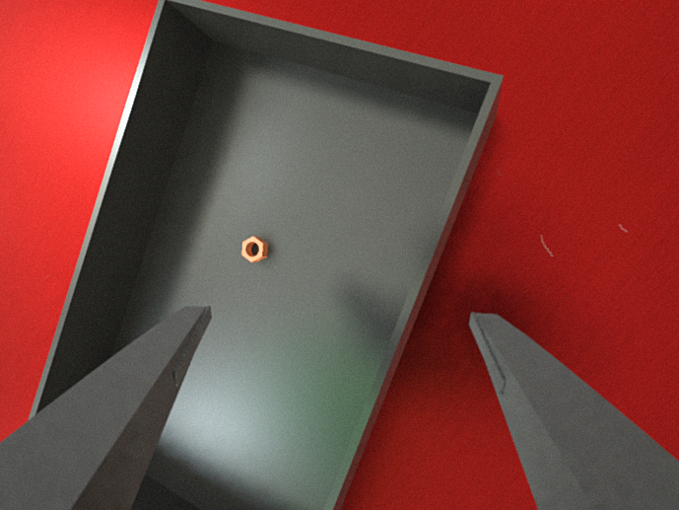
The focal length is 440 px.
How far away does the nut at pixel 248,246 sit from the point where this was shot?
Along the camera's viewing axis, the nut at pixel 248,246 is 7.5 in out.
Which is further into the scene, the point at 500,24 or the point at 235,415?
Between the point at 500,24 and the point at 235,415, the greater distance from the camera belongs to the point at 235,415.
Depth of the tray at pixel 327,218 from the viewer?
The range from the camera to the tray at pixel 327,218 is 7.2 in.
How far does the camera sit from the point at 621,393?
The estimated depth of the point at 621,393 from the camera is 6.1 in.
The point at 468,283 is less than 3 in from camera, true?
nope
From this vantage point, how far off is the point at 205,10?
The distance from the camera to the point at 205,10 is 6.4 in.
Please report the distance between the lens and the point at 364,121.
The point at 364,121 is at a depth of 7.0 in.
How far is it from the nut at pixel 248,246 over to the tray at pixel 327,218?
Measured in 3D, the distance from the nut at pixel 248,246 to the tray at pixel 327,218 is 1.5 in.
